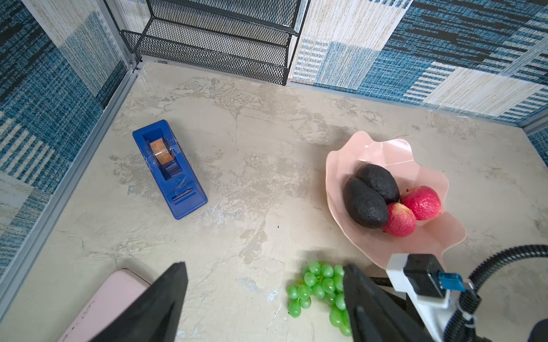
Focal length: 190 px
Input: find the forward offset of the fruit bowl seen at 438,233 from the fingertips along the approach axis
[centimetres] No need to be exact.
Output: 20 centimetres
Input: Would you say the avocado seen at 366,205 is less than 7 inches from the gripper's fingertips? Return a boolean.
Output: false
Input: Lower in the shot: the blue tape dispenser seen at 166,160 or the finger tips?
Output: the finger tips
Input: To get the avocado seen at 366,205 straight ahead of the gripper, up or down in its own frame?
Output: down
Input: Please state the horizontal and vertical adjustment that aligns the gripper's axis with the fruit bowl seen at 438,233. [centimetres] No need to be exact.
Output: right 32 centimetres, down 17 centimetres
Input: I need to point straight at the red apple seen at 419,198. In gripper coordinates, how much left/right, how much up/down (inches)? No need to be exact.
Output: right 11 inches, down 5 inches
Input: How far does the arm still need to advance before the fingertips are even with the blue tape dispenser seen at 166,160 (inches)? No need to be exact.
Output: 9 inches
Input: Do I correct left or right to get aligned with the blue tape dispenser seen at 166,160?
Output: left
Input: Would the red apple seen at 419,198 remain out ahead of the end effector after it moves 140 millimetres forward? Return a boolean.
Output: true
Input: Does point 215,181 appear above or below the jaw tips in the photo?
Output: above
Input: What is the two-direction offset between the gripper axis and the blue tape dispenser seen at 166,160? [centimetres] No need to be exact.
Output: left 16 centimetres, down 5 centimetres
